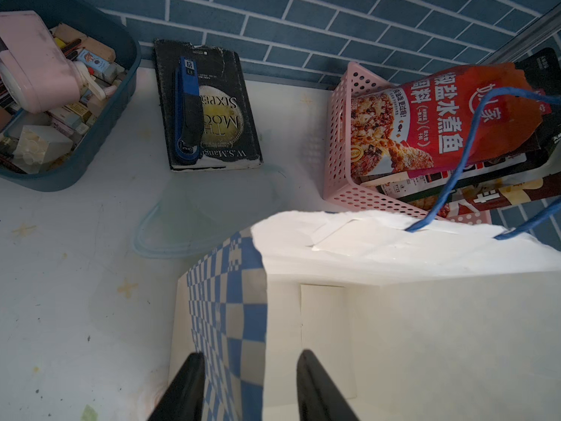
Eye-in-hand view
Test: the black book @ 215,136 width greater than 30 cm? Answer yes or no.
no
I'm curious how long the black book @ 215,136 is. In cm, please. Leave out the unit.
21.1
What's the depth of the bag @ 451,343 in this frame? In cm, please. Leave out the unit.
24.2
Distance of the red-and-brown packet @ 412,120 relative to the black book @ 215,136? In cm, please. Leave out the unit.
32.8
